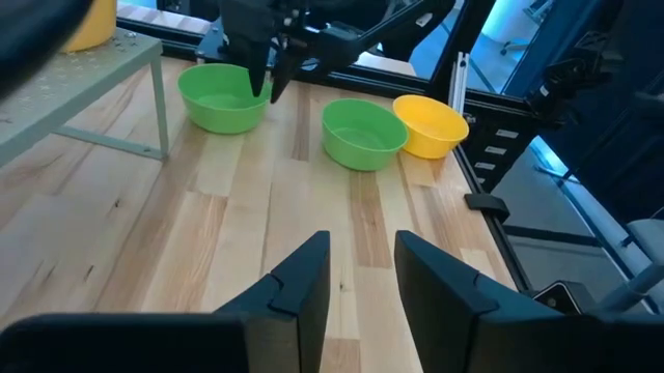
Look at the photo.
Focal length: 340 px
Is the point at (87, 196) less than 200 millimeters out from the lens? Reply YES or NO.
NO.
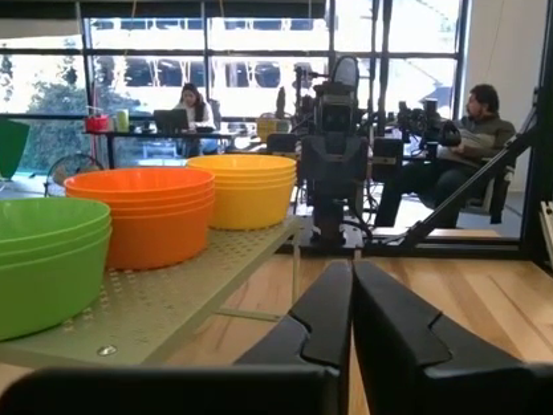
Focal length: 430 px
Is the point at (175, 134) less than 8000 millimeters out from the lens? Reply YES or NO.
YES.
